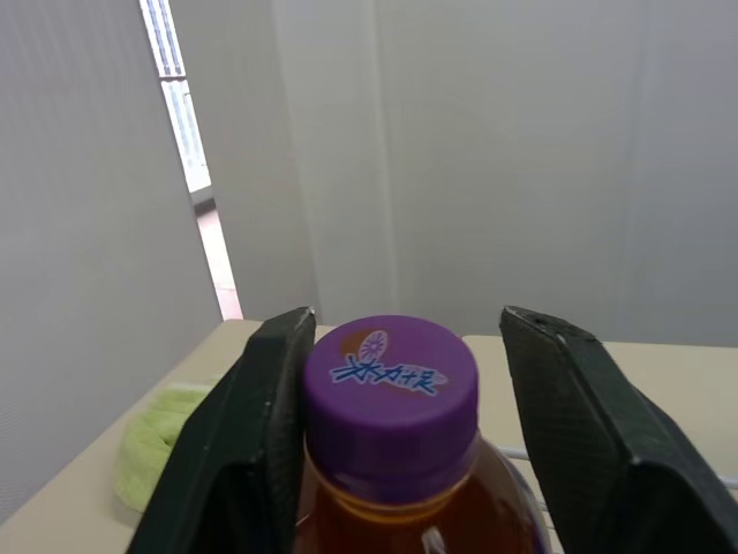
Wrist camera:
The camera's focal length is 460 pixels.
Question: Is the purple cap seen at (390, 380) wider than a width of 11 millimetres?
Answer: yes

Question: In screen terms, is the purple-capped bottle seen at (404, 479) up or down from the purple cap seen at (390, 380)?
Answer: down

